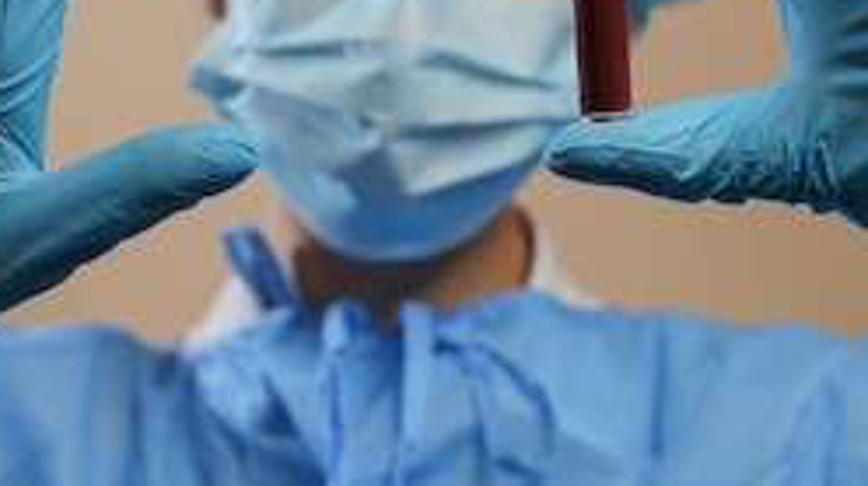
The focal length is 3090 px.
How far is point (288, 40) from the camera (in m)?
1.03
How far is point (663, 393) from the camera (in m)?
1.05
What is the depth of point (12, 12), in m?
0.84
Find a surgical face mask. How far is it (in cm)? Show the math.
Pixel: (390, 82)
Endpoints: (211, 36), (568, 120)
Size in the image = √((568 - 211)² + (120 - 36)²) = 367 px
Real size ≈ 12.3 cm
Depth = focal length × real size / size in the image = 3090 × 12.3 / 367 = 103.6 cm
